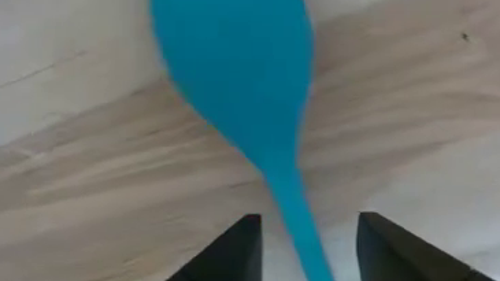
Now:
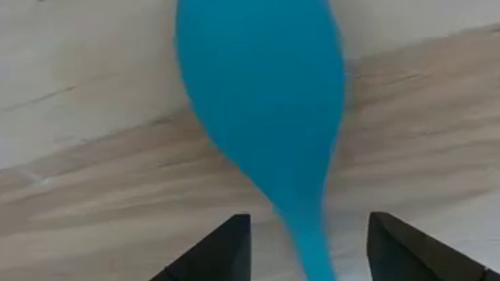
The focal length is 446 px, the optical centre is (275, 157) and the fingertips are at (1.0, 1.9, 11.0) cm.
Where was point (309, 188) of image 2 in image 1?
[285, 149]
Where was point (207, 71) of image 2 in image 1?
[182, 40]
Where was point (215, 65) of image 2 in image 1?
[189, 33]
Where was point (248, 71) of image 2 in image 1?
[220, 37]
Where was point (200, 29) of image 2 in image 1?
[172, 1]
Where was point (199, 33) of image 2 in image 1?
[171, 5]
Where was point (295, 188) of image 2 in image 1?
[273, 150]
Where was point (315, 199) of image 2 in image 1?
[292, 156]
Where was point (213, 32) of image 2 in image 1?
[184, 2]
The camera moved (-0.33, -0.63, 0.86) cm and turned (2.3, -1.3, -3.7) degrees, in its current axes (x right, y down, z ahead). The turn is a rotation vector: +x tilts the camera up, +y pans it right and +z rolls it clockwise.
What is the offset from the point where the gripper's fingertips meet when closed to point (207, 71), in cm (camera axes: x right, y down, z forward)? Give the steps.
Match in image 1: (182, 40)
Lens distortion: small
With the camera's turn undone = (182, 40) rotated by (-2.3, 1.3, 3.7) degrees = (200, 54)
Parallax in y = 54 - 71 = -17 px
Pixels from centre = 54 - 157 = -103 px
Depth = (focal length × move down - pixels from centre × move ahead) / parallax = (446 × (-0.63) - (-103) × 0.86) / (-17) = (-280.98 - (-88.58)) / (-17) = -192.4 / (-17) = 11.3 cm
Right of the camera = (x - centre x) × depth / focal length = (207 - 275) × 11.3 / 446 = -1.7 cm
Down from the camera = (y - centre y) × depth / focal length = (71 - 157) × 11.3 / 446 = -2.2 cm
Offset = (right, down, depth) - fingertips = (-1.7, -2.2, 11.3) - (1.0, 1.9, 11.0) = (-2.7, -4.1, 0.3) cm
Between the fingers? no
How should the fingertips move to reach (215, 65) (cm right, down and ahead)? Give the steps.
Match in image 1: (189, 33)
Lens distortion: small
With the camera's turn undone = (189, 33) rotated by (-2.3, 1.3, 3.7) degrees = (208, 48)
Parallax in y = 48 - 65 = -17 px
Pixels from centre = 48 - 157 = -109 px
Depth = (focal length × move down - pixels from centre × move ahead) / parallax = (446 × (-0.63) - (-109) × 0.86) / (-17) = (-280.98 - (-93.74)) / (-17) = -187.24 / (-17) = 11.0 cm
Right of the camera = (x - centre x) × depth / focal length = (215 - 275) × 11.0 / 446 = -1.5 cm
Down from the camera = (y - centre y) × depth / focal length = (65 - 157) × 11.0 / 446 = -2.3 cm
Offset = (right, down, depth) - fingertips = (-1.5, -2.3, 11.0) - (1.0, 1.9, 11.0) = (-2.5, -4.2, 0.0) cm
Between the fingers? no
